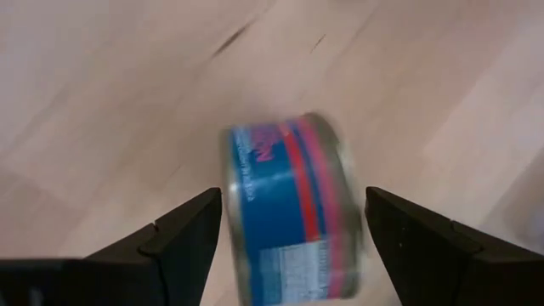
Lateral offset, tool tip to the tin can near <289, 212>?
0.4 cm left

